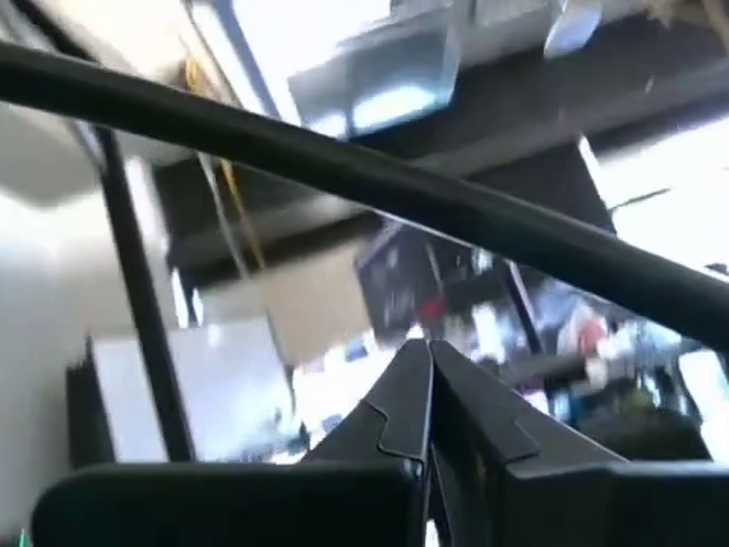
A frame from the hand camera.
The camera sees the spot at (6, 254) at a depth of 98.2 inches.
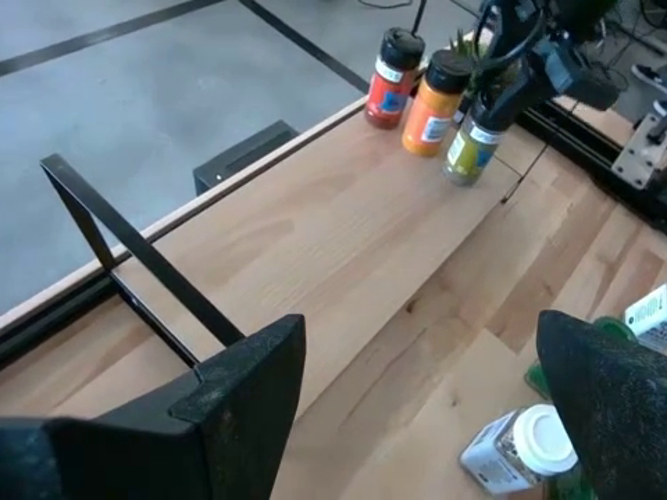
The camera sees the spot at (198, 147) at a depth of 62.3 inches.
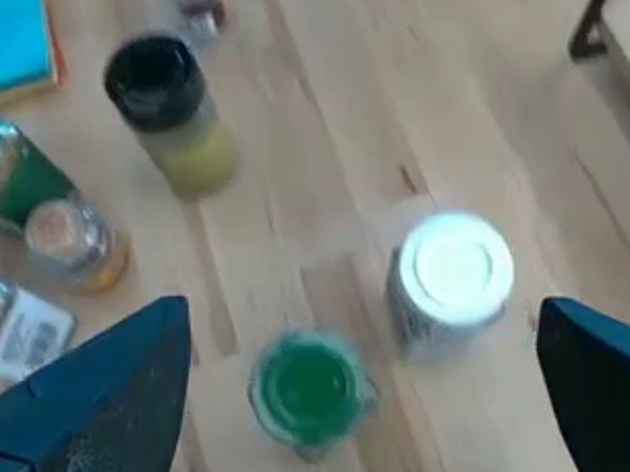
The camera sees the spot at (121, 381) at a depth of 3.0 inches.
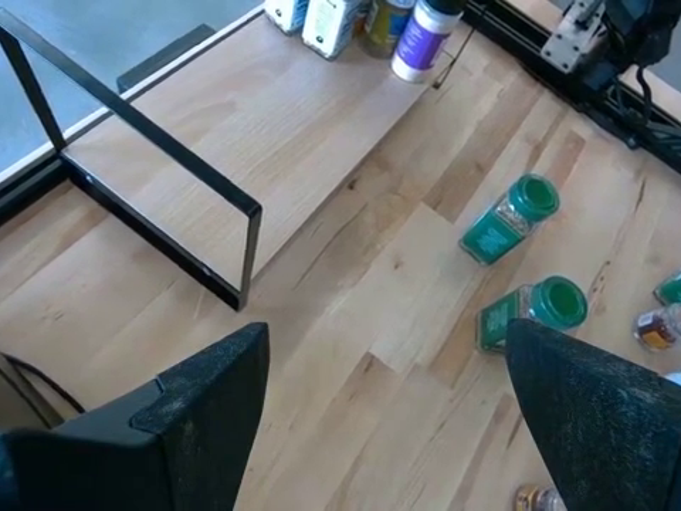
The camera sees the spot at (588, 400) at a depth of 2.9 inches.
